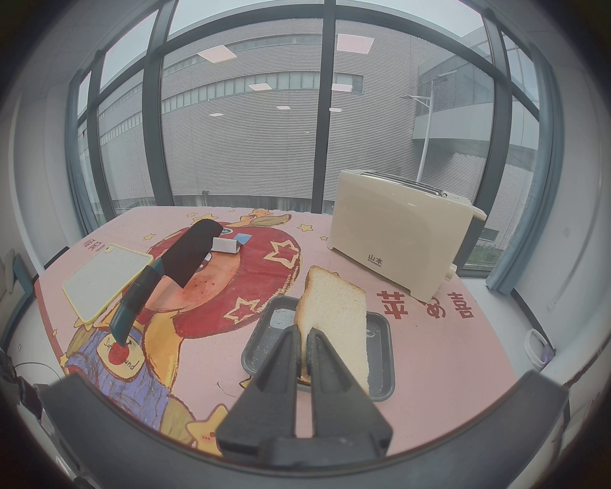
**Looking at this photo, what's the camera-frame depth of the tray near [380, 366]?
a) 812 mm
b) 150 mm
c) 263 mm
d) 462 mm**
b

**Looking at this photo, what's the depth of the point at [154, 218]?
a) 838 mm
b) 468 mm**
b

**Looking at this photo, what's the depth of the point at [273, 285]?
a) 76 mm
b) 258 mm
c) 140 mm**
b

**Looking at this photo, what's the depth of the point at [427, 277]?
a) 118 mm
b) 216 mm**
b

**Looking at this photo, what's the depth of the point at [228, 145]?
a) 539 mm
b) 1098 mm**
b

